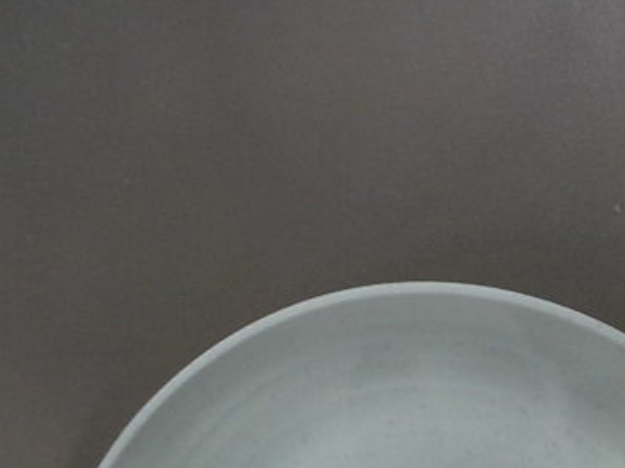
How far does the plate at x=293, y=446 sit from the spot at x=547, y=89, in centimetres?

12.8 cm

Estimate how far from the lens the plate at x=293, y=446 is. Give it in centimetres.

22.2 cm

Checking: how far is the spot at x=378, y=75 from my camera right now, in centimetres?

24.1 cm

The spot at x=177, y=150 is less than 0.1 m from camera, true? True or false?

false

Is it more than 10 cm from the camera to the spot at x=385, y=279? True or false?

true

